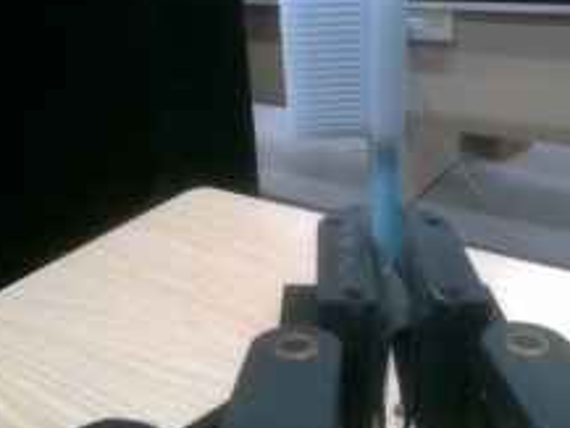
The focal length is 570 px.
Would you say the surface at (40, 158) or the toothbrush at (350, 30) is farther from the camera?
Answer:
Looks like the surface at (40, 158).
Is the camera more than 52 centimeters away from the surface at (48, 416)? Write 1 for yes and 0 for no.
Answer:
0
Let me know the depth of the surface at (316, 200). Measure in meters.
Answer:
The surface at (316, 200) sits about 2.124 meters away.
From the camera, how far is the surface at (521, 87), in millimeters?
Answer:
Roughly 1549 millimeters from the viewpoint.
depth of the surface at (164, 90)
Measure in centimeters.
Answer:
About 153.8 centimeters.
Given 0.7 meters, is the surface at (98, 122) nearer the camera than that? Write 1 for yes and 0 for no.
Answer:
0
